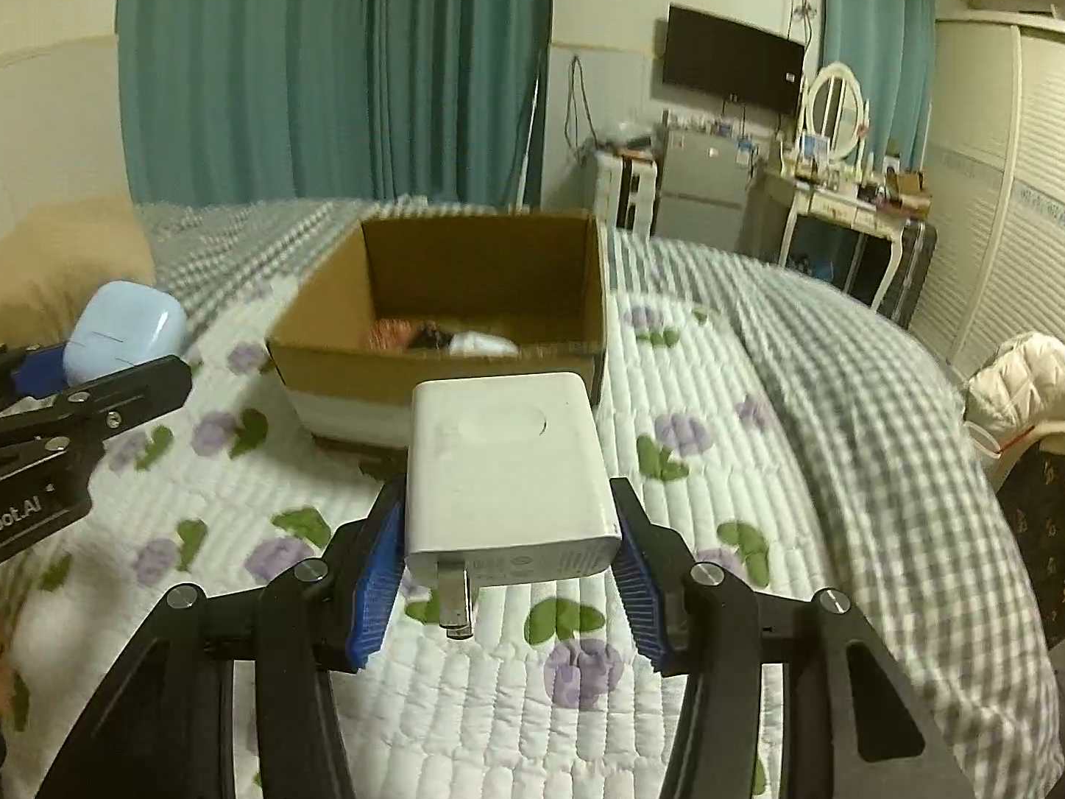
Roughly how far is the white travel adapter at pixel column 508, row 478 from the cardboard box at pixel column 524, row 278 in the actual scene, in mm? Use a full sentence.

The vector from the white travel adapter at pixel column 508, row 478 to the cardboard box at pixel column 524, row 278 has a length of 343 millimetres.

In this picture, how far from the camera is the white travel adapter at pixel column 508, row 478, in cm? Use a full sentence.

In this image, the depth of the white travel adapter at pixel column 508, row 478 is roughly 10.0 centimetres.

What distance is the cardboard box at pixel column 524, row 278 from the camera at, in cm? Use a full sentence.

The cardboard box at pixel column 524, row 278 lies at roughly 42.5 centimetres from the camera.

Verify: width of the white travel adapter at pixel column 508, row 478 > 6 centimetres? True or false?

False

